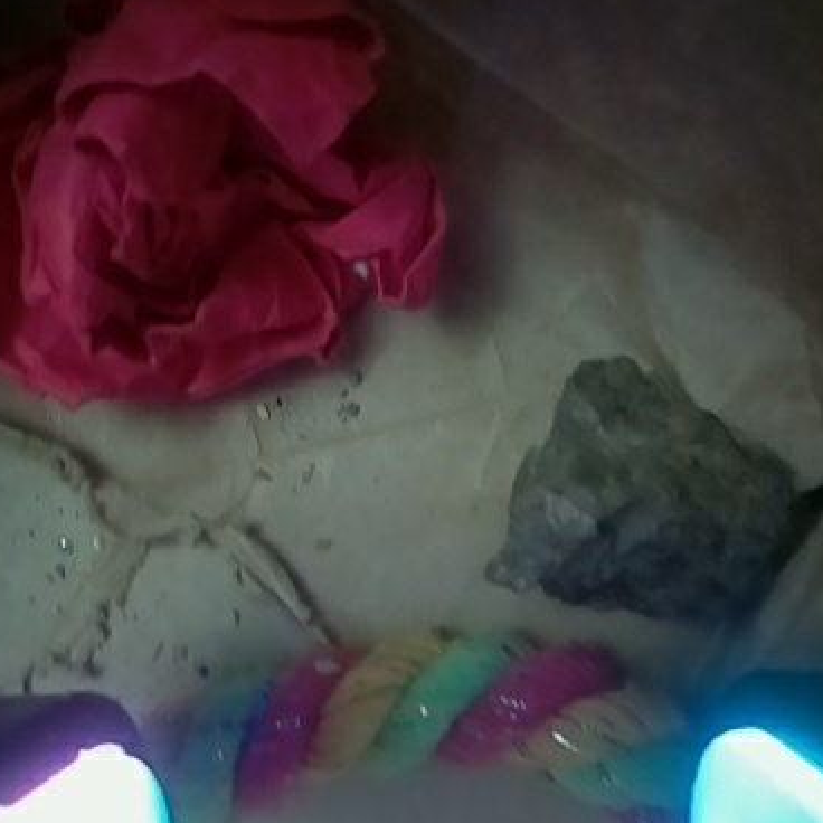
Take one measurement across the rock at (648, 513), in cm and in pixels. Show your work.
True size ≈ 3.4 cm
Opposite edges: (529, 454), (773, 576)
Size in the image = √((773 - 529)² + (576 - 454)²) = 273 px
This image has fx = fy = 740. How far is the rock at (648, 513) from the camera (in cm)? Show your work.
Distance from the camera = focal length × true size / size in the image = 740 × 3.4 / 273 = 9.2 cm
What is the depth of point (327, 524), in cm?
11.0
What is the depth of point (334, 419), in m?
0.113
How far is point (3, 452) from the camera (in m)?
0.110
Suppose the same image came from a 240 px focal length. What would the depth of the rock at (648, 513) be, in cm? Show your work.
Distance from the camera = focal length × true size / size in the image = 240 × 3.4 / 273 = 3.0 cm
